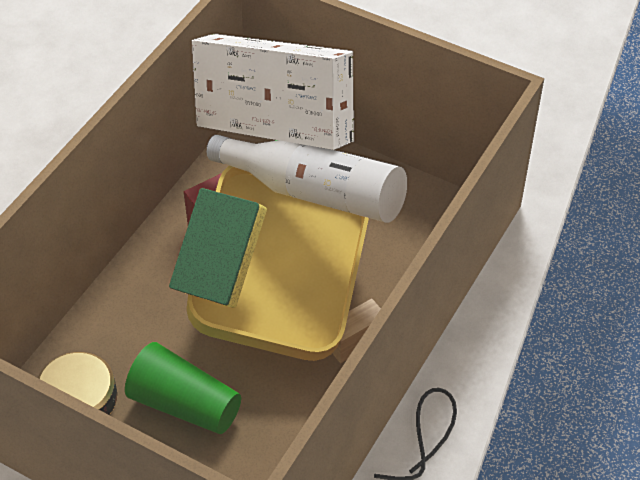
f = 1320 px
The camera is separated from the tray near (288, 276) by 4.8 feet.
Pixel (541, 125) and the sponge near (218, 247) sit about 1.8 feet from each other.
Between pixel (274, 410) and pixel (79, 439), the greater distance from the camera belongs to pixel (274, 410).
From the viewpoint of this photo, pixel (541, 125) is 5.6 feet away.
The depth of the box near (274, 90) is 4.6 feet.
